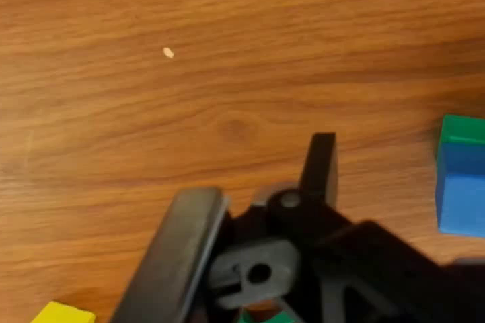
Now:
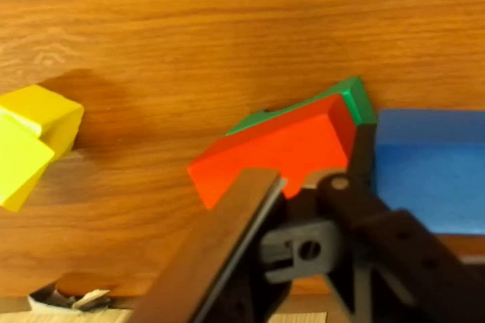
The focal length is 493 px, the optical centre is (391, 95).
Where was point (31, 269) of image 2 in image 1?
out of view
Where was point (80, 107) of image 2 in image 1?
[92, 314]
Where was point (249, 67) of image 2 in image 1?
hidden
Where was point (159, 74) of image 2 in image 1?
hidden
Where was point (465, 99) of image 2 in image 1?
hidden
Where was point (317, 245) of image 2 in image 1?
on the gripper
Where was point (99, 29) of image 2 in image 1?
[95, 259]
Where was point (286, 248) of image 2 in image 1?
on the gripper
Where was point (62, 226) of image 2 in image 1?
out of view
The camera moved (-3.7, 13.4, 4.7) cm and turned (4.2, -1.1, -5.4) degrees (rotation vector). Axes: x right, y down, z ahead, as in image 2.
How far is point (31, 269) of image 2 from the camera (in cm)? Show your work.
Match in image 1: out of view, so can't triangulate
Estimated depth: about 28.3 cm
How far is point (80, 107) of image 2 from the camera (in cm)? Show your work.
Match in image 1: (92, 314)
Lens distortion: small
Corrected for the turn = (92, 314) rotated by (-4.2, 1.1, 5.4) degrees = (74, 326)
Parallax in y = 326 - 107 = 219 px
Pixels from centre = 326 - 95 = 231 px
Depth = (focal length * move down - pixels from centre * move ahead) / parallax = (493 * 13.4 - 231 * 4.7) / 219 = (6606.2 - 1085.7) / 219 = 5520.5 / 219 = 25.2 cm
